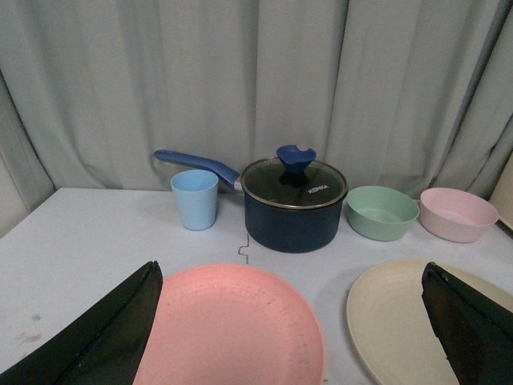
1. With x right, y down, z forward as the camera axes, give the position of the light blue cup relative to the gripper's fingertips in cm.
(-9.6, -2.6, 39.9)
